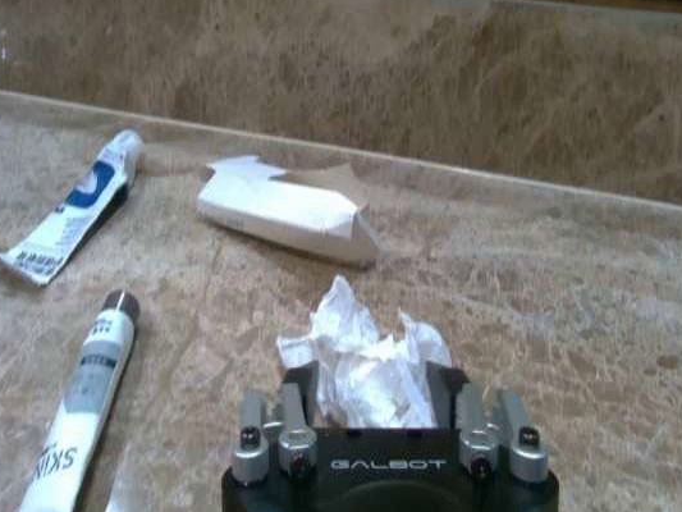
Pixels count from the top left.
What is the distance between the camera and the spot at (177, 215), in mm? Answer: Approximately 353 mm.
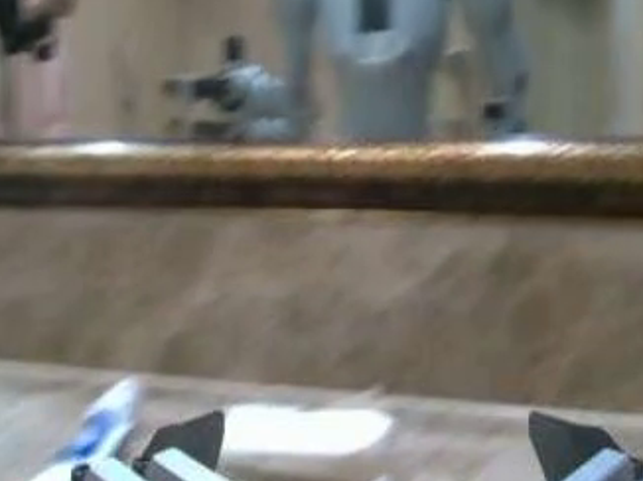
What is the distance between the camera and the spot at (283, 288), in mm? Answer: Approximately 606 mm.
